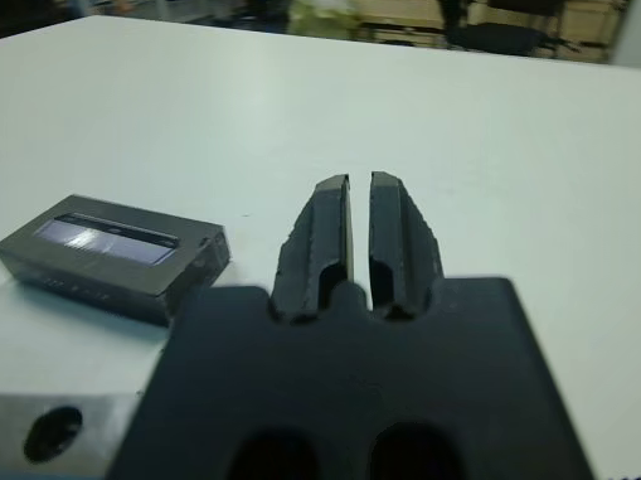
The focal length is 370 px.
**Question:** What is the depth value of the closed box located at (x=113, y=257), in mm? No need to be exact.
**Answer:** Around 191mm.

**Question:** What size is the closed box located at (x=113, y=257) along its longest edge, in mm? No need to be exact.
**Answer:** Around 116mm.

